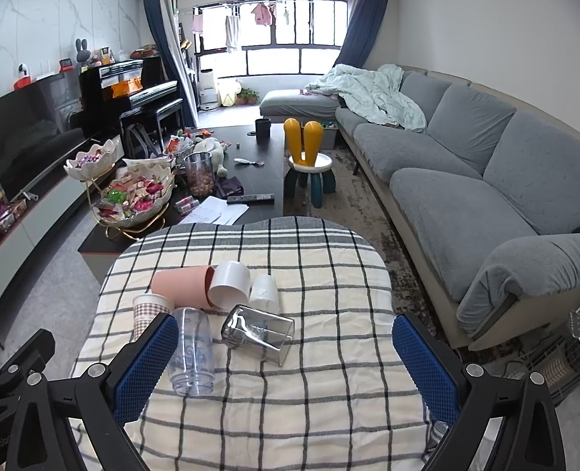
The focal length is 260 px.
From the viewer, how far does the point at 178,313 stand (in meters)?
0.34

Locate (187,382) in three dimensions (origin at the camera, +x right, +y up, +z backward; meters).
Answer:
(-0.132, -0.189, -0.278)

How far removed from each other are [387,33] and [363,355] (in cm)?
364.3

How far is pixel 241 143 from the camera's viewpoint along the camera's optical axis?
4.393 ft

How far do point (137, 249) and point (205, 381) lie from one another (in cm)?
39.7

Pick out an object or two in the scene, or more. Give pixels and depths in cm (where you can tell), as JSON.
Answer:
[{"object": "small heater", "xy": [576, 351]}, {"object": "clear square glass", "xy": [257, 333]}, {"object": "grey sofa", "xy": [492, 186], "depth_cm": 103.2}]

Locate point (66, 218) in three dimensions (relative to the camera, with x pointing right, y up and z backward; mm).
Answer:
(-1573, 132, -1328)

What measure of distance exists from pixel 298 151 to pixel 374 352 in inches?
48.93

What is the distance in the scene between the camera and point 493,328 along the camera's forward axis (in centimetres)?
49.0

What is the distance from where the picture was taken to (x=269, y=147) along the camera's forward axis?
4.218 feet

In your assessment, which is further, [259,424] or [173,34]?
[173,34]

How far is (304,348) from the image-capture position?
37.6cm

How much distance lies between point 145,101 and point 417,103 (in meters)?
2.53

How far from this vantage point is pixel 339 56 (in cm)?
269.1

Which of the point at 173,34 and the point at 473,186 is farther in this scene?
the point at 173,34

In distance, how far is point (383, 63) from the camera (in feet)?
8.77

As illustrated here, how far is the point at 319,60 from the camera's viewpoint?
3.95 meters

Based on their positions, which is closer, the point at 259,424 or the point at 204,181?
the point at 259,424
